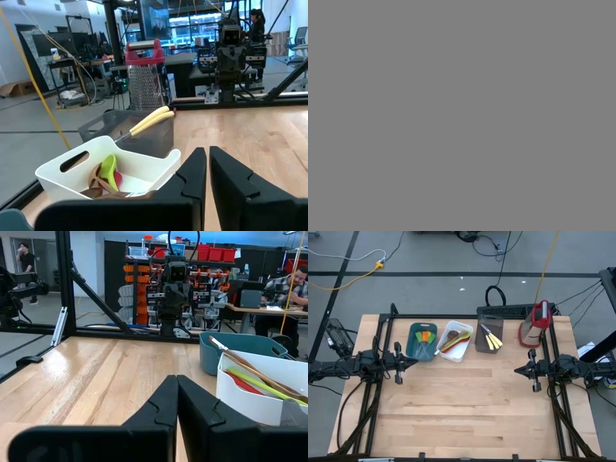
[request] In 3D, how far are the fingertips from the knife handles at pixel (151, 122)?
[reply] The gap is 39.8 cm.
